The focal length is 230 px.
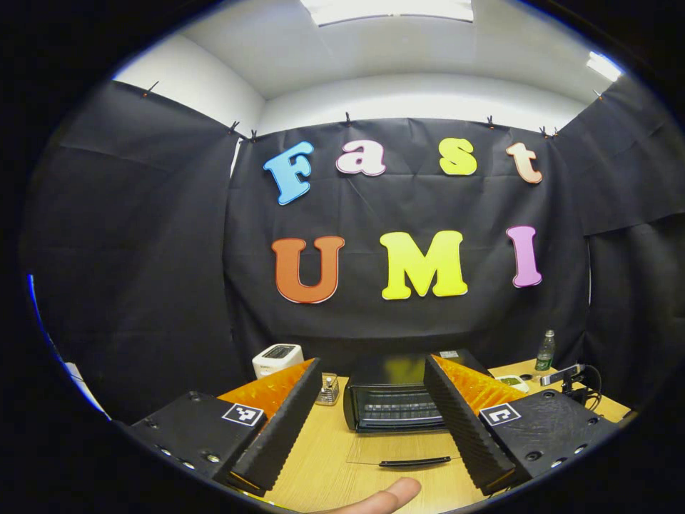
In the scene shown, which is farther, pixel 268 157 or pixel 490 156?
pixel 268 157

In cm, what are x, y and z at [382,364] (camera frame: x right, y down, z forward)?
(9.5, 32.0, 53.1)

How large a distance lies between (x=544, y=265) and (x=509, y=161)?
0.62 m

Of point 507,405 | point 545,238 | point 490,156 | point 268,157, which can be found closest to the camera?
point 507,405

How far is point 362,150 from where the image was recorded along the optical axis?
1006 mm

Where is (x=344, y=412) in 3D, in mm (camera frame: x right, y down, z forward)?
(-11, 399, 407)

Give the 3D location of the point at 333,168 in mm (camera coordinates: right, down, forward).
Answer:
(-54, -473, 1011)

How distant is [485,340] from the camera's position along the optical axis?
72.2 centimetres

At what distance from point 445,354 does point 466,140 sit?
113.9 centimetres

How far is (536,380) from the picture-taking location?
1.429 ft

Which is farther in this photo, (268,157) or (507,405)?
(268,157)

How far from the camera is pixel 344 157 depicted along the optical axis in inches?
39.61

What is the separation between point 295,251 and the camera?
3.149 feet

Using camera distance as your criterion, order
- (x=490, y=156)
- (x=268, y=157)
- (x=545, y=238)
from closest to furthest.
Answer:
(x=545, y=238), (x=490, y=156), (x=268, y=157)

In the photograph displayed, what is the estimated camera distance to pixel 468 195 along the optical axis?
2.872 feet

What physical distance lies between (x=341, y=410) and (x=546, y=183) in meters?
1.39

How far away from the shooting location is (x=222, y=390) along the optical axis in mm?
764

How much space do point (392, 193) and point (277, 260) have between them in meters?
0.60

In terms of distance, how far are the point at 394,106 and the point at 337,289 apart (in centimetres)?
121.0

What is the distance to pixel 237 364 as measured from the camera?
2.899 ft

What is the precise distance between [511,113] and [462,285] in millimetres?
1366

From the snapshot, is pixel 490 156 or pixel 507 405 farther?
pixel 490 156

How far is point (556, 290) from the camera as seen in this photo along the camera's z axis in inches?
25.56
